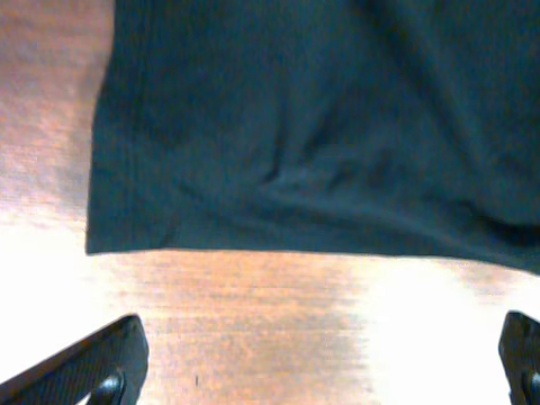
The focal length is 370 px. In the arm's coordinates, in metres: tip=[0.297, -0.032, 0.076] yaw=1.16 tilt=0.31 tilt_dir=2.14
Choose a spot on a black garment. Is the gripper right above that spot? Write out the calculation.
Black garment: at (386, 127)
Spot straight below the gripper: (293, 240)
Offset right in the picture ≈ 0.044 m
Offset up in the picture ≈ 0.053 m
Picture right, in the arm's axes = (cos(yaw), sin(yaw)) = (cos(1.16), sin(1.16)) = (0.399, 0.917)
Picture up, in the arm's axes = (-sin(yaw), cos(yaw)) = (-0.917, 0.399)
Move = offset right × picture right + offset up × picture up = 0.044 × (0.399, 0.917) + 0.053 × (-0.917, 0.399) = (-0.031, 0.061) m
Target = tip + move = (0.297, -0.032) + (-0.031, 0.061) = (0.266, 0.029) m
Length of the move = √((-0.031)² + 0.061²) = 0.068 m
Lined up (within 0.02 m)? 0.068 ≥ 0.02, so no
